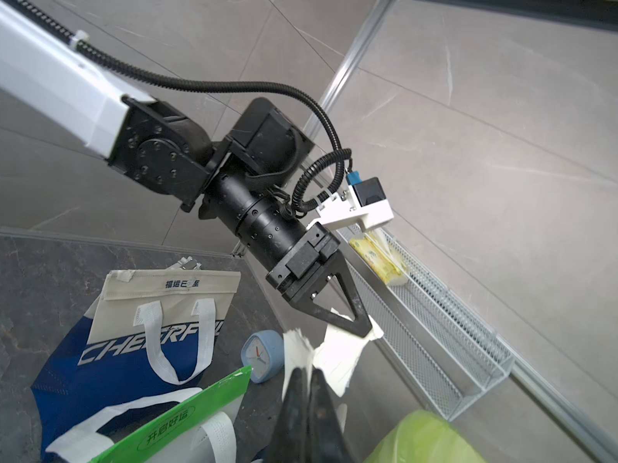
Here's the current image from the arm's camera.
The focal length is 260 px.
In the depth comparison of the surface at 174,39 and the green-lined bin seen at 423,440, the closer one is the green-lined bin seen at 423,440.
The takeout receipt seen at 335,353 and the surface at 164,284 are 24.6 centimeters apart.
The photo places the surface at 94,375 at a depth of 32.2 centimeters.
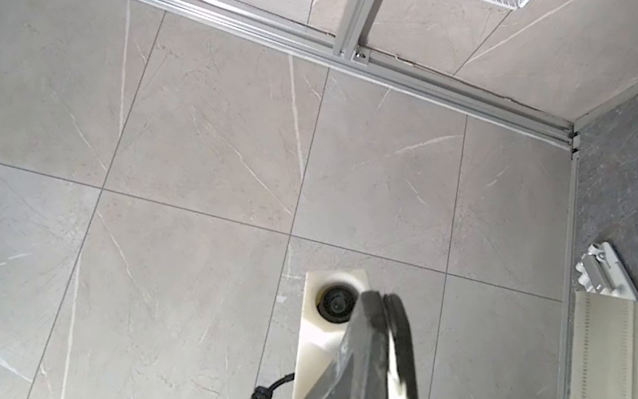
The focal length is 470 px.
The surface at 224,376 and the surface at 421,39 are 52.5 centimeters apart.
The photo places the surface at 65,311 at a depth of 66.6 centimeters.
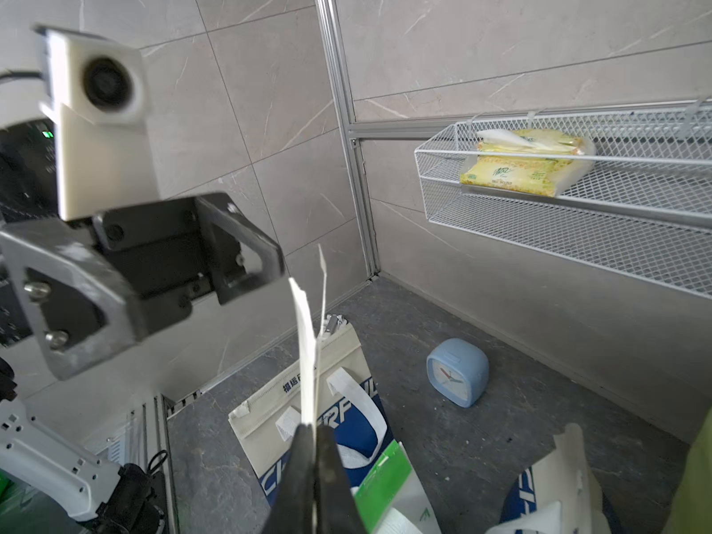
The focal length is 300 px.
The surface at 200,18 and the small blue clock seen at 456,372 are 80.5 centimeters apart.
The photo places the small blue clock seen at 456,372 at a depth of 55.3 centimeters.
